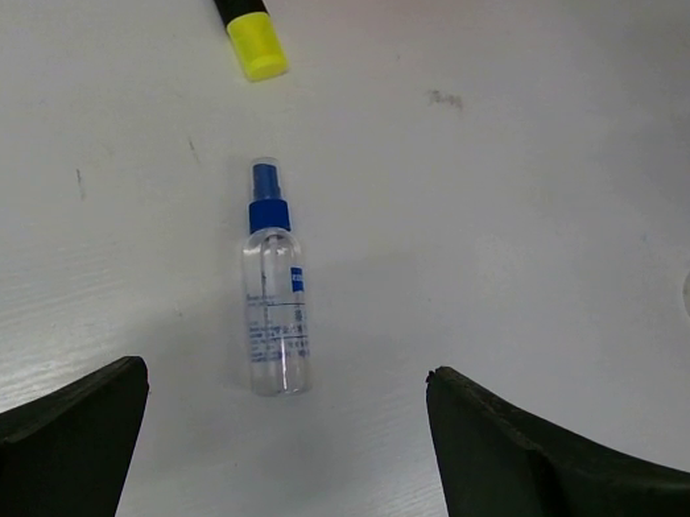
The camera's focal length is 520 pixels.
Along its longest axis, the bottle near (x=273, y=280) measures 131mm.
The actual distance between the yellow highlighter near (x=244, y=15) and the bottle near (x=273, y=280) is close to 157mm.
In reality, the bottle near (x=273, y=280) is 33mm wide.
From the viewpoint of this photo, the yellow highlighter near (x=244, y=15) is 296mm away.
